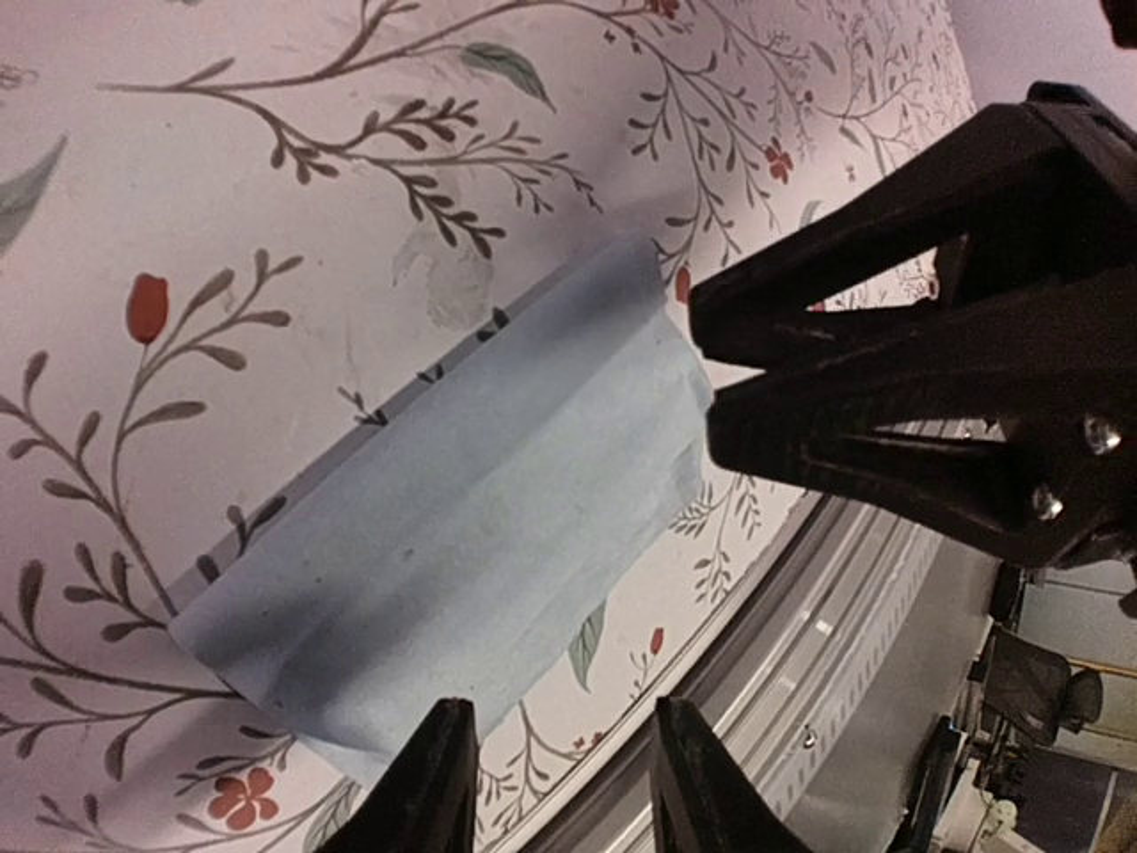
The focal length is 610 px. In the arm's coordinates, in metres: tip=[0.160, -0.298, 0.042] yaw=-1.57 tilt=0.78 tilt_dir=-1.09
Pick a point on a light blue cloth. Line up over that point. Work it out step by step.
Light blue cloth: pixel (439, 569)
Spot straight below the gripper: (442, 641)
Gap right in the picture ≈ 0.000 m
Gap up in the picture ≈ 0.017 m
Picture right, in the arm's axes = (cos(yaw), sin(yaw)) = (cos(-1.57), sin(-1.57)) = (0.001, -1.000)
Picture up, in the arm's axes = (-sin(yaw), cos(yaw)) = (1.000, 0.001)
Move = gap right × picture right + gap up × picture up = 0.000 × (0.001, -1.000) + 0.017 × (1.000, 0.001) = (0.017, 0.000) m
New position = tip + move = (0.160, -0.298) + (0.017, 0.000) = (0.177, -0.298) m
Length of the move = √(0.017² + 0.000²) = 0.017 m
Lined up before the move (within 0.02 m)? 0.017 < 0.02, so yes
